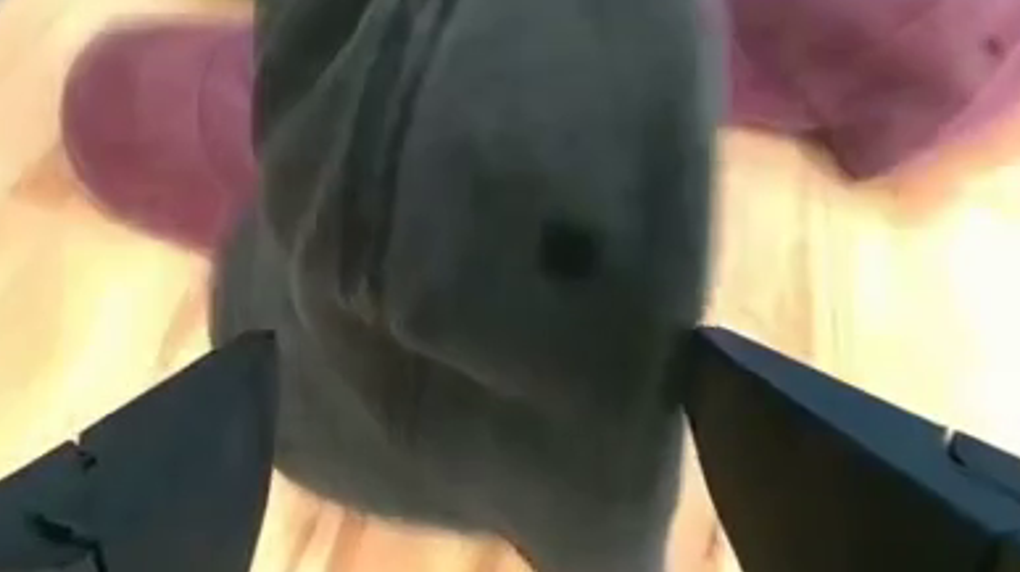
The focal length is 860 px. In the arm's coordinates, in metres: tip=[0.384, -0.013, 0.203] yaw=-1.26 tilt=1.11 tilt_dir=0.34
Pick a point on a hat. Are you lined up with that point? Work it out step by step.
Hat: at (481, 188)
Where the gripper would land if lowered vertically: (494, 460)
Error right in the picture ~ -0.002 m
Error up in the picture ~ 0.021 m
Picture right, in the arm's axes = (cos(yaw), sin(yaw)) = (cos(-1.26), sin(-1.26)) = (0.306, -0.952)
Picture up, in the arm's axes = (-sin(yaw), cos(yaw)) = (0.952, 0.306)
Move = error right * picture right + error up * picture up = -0.002 * (0.306, -0.952) + 0.021 * (0.952, 0.306) = (0.019, 0.008) m
New position = tip + move = (0.384, -0.013) + (0.019, 0.008) = (0.403, -0.005) m
Length of the move = sqrt(0.019**2 + 0.008**2) = 0.021 m
Lined up (within 0.02 m)? 0.021 >= 0.02, so no
